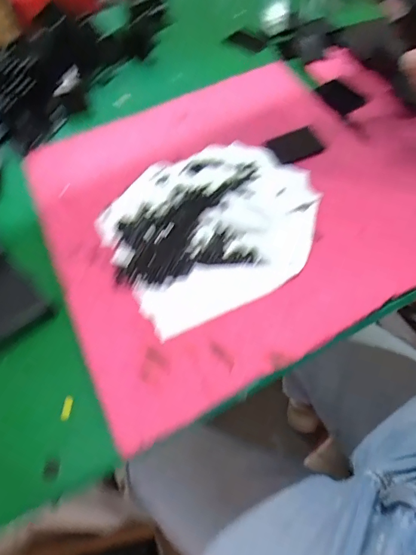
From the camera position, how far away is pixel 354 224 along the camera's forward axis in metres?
0.359

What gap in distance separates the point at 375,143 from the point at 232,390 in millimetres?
275

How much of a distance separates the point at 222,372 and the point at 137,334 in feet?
0.230

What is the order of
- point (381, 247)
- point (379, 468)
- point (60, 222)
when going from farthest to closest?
point (379, 468) → point (60, 222) → point (381, 247)

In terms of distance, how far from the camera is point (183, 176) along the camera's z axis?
413 millimetres

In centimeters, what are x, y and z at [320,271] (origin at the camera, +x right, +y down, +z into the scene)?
(9.2, -0.5, 33.9)

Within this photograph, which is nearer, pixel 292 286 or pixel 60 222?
pixel 292 286

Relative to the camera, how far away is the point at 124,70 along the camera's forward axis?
0.518 m

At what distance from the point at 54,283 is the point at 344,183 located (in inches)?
10.77

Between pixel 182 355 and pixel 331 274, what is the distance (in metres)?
0.136

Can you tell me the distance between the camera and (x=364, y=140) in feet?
1.330

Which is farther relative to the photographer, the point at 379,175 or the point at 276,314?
the point at 379,175

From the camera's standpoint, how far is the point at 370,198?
37.1 cm

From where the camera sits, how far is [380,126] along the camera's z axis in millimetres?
414

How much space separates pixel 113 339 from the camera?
316mm

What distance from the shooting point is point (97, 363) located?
30.9 cm

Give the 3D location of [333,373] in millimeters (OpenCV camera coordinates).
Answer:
(149, 114, 495)

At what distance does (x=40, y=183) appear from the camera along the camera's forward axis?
1.364 feet

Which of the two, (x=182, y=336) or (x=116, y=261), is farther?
(x=116, y=261)

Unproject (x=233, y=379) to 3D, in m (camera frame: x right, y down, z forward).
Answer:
(0.019, 0.074, 0.304)

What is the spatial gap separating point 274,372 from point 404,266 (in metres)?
0.138

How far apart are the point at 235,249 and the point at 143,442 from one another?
16.7 cm

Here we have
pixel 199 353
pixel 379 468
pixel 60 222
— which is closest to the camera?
pixel 199 353
